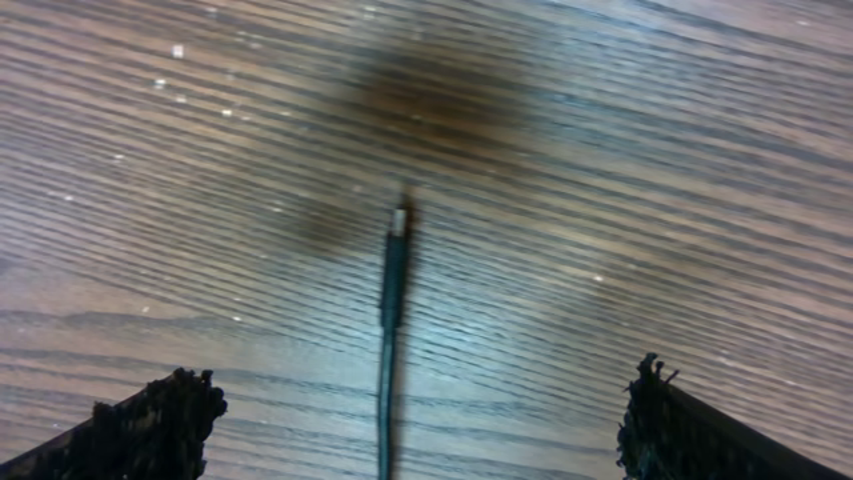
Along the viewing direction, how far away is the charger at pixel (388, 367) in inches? 5.5
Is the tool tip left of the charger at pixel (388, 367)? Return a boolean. false
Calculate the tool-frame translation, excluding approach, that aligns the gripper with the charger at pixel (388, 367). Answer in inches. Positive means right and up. -0.4, -1.0
